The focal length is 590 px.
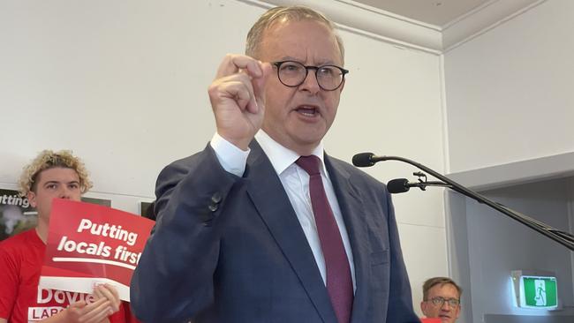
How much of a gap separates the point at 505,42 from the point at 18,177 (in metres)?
3.14

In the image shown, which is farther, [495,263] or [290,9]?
[495,263]

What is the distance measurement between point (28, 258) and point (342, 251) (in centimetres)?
174

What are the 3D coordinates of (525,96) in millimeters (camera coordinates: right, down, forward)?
(1556, -423, 3846)

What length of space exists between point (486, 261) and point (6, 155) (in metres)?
3.28

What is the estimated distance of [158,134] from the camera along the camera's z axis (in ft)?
10.7

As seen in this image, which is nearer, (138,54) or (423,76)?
(138,54)

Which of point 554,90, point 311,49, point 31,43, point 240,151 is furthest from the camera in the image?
point 554,90

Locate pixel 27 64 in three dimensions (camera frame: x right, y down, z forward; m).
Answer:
(-1.29, -0.48, 2.93)

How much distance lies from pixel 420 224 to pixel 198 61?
76.2 inches

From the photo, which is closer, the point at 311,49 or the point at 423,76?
the point at 311,49

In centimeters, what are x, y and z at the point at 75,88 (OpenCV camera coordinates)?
(-109, -38, 305)

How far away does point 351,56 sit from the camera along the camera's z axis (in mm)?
4133

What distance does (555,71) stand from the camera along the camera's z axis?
144 inches

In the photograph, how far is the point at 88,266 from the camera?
2.20 metres

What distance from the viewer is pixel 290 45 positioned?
3.92ft

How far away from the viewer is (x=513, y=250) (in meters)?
4.54

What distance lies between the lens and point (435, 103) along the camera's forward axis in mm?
4465

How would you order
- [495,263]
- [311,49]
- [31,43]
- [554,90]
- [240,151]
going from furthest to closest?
[495,263]
[554,90]
[31,43]
[311,49]
[240,151]

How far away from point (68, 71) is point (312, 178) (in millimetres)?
2232

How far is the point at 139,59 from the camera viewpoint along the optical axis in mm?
3266

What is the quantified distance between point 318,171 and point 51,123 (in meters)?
2.13

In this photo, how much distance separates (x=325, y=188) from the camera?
1.26m
